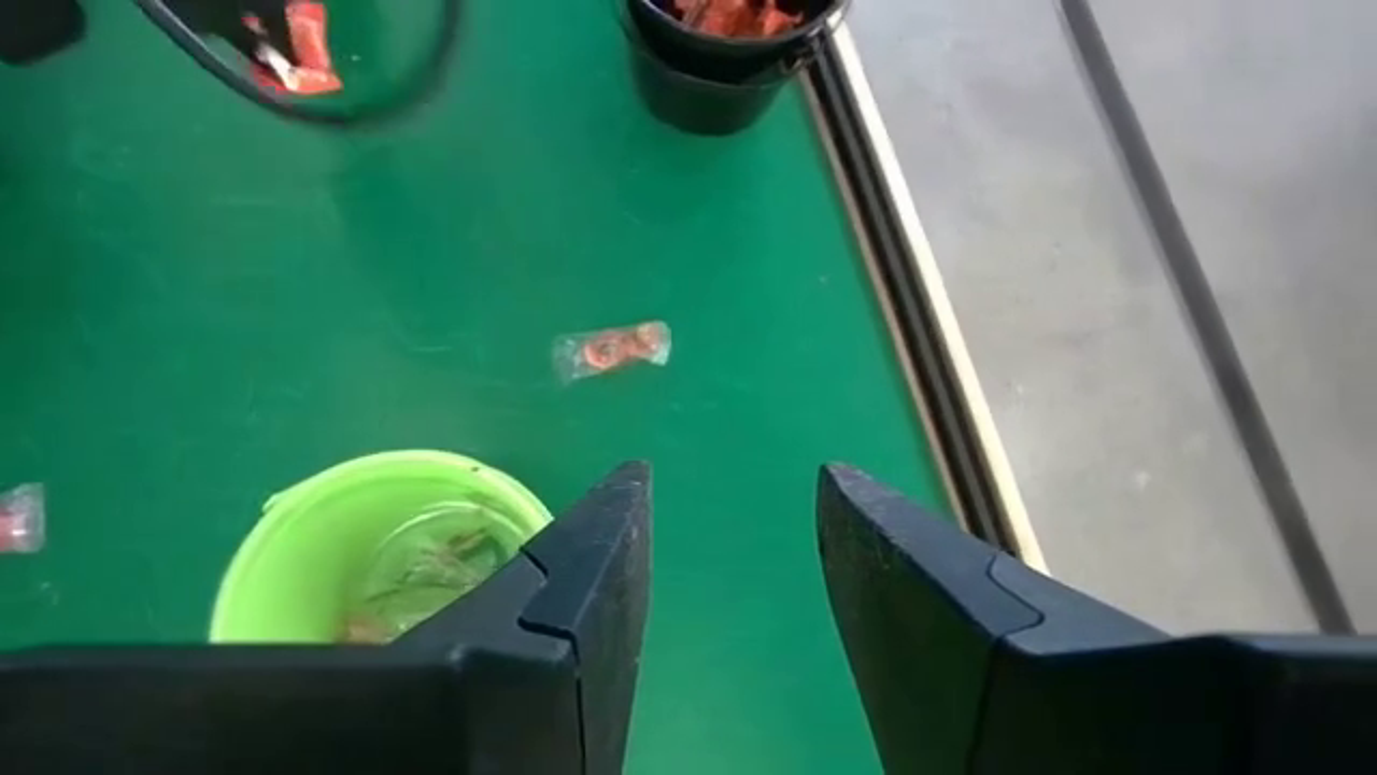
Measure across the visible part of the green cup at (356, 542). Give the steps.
Actual span ≈ 12.9 cm
Endpoints: (214, 613), (499, 472)
Span in pixels = √((499 − 214)² + (613 − 472)²) = 318 px
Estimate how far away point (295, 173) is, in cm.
46.0
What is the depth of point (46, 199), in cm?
43.7
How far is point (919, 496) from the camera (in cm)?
45.4
